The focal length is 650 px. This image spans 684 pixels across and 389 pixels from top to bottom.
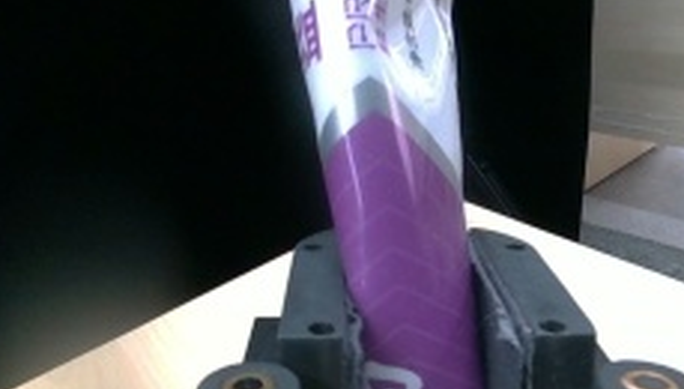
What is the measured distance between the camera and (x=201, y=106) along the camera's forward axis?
2.941ft

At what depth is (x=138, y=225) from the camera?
2.910ft

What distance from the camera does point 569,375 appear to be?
2.87 inches

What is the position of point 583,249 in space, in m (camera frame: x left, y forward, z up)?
(-0.176, 0.468, -0.040)

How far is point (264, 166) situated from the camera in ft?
3.13

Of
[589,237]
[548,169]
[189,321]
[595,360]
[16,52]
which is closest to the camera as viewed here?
[595,360]

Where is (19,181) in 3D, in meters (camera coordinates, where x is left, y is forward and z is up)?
(0.401, 0.815, 0.016)

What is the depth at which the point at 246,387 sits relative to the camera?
7.0 cm

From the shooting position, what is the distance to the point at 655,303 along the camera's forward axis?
1.303 feet

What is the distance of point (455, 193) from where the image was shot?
0.299 feet

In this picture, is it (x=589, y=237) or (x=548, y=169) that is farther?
(x=589, y=237)

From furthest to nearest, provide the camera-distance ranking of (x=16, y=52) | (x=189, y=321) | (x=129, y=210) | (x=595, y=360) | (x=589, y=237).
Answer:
1. (x=589, y=237)
2. (x=129, y=210)
3. (x=16, y=52)
4. (x=189, y=321)
5. (x=595, y=360)

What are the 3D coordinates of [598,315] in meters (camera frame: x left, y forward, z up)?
(-0.161, 0.398, -0.076)

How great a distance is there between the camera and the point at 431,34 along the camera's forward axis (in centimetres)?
9.4

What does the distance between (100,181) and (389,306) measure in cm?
83.9

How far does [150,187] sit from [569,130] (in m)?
0.83

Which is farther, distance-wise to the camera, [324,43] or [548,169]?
[548,169]

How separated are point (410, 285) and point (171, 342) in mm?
420

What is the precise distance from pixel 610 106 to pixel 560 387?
172.2cm

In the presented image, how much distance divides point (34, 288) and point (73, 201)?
12.4cm

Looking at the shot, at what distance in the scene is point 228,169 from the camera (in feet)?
3.05

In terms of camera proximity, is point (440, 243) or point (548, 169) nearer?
point (440, 243)
